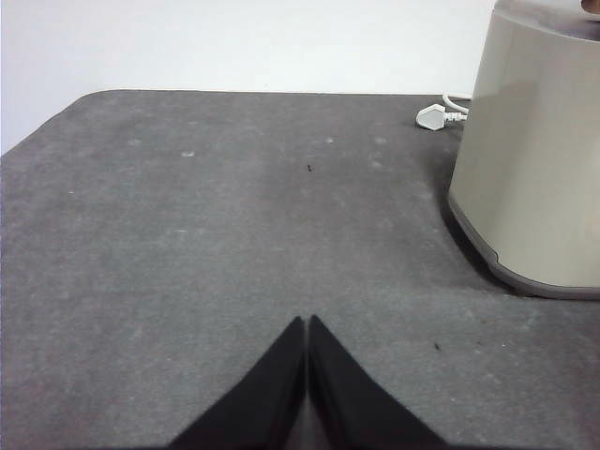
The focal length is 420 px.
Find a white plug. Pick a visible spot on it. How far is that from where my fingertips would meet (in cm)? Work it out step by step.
Where the fingertips would meet: pixel (310, 327), depth ≈ 12.3 cm
White plug: pixel (432, 117), depth ≈ 58.4 cm
Forward = object depth − fingertip depth = 58.4 − 12.3 = 46.1 cm
Right of the fingertips ≈ 17.0 cm
Down from the fingertips ≈ -17.7 cm
Straight-line distance = √(forward² + right² + down²) = √(46.1² + 17.0² + (-17.7)²) = 52.2 cm
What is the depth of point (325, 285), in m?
0.314
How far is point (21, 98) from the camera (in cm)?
68.8
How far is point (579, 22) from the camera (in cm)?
21.9
